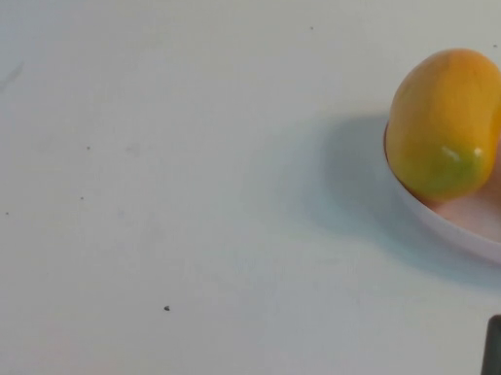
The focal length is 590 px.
hey, quick one: which side does the mango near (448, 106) need to scoot toward to be centred horizontally in the picture?
Answer: Left.
Is the mango less than 4.4 in wide?
Answer: Yes.
